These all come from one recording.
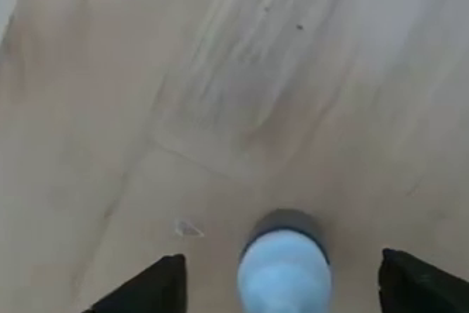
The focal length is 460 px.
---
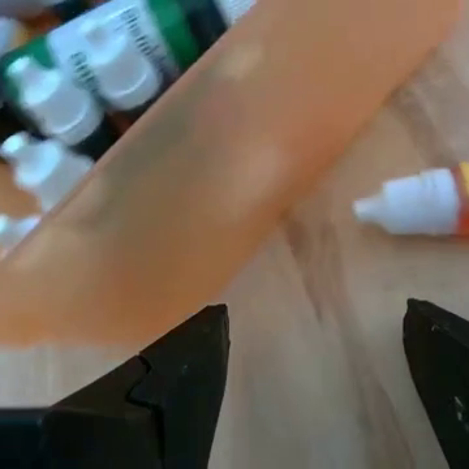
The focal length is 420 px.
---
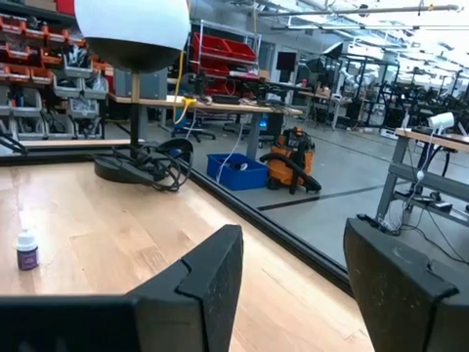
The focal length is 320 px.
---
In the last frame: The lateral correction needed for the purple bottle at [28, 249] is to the left.
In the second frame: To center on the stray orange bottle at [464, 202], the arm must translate right.
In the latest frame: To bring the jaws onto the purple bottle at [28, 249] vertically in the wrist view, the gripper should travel 13 cm down.
